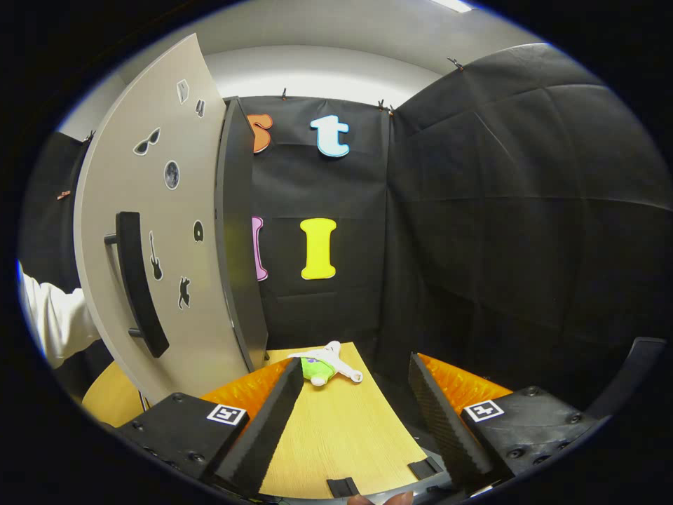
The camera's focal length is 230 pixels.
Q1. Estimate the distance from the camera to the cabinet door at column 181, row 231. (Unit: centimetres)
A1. 27.0 cm

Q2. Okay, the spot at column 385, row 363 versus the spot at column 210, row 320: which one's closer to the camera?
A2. the spot at column 210, row 320

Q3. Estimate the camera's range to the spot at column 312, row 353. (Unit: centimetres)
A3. 65.1 cm

